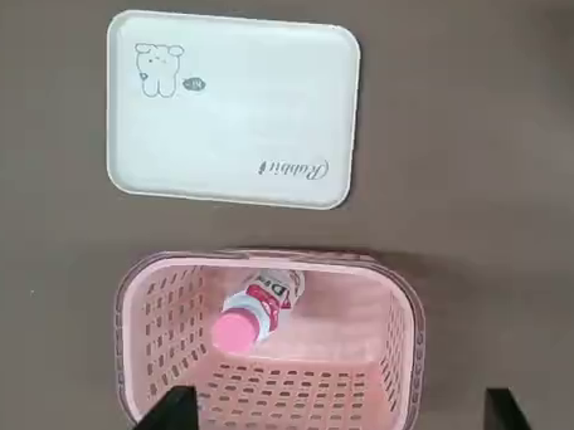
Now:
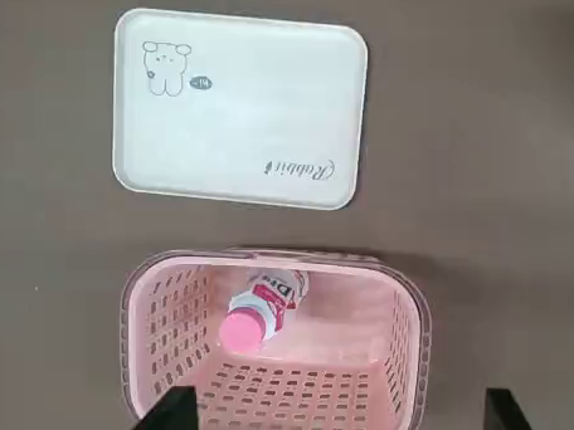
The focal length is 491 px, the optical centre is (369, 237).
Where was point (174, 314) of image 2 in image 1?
[169, 315]
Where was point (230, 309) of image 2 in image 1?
[224, 310]
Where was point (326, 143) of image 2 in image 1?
[320, 143]
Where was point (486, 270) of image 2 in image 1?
[481, 268]
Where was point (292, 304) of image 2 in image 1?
[287, 304]
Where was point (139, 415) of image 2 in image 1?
[134, 416]
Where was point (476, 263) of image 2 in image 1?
[471, 261]
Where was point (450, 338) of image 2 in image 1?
[446, 337]
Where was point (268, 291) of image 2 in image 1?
[262, 291]
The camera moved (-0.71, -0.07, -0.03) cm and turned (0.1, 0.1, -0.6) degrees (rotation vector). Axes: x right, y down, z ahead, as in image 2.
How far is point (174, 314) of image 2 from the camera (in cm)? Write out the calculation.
In image 1: (169, 315)
Lens distortion: small
Corrected for the turn = (169, 315) rotated by (-0.1, -0.1, 0.6) degrees = (167, 314)
Shift in x = 167 - 174 = -7 px, too small to triangulate
Depth by eye: about 54.6 cm
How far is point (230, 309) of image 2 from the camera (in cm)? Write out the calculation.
In image 1: (224, 310)
Lens distortion: small
Corrected for the turn = (224, 310) rotated by (-0.1, -0.1, 0.6) degrees = (222, 309)
Shift in x = 222 - 230 = -8 px, too small to triangulate
Depth by eye: about 45.1 cm
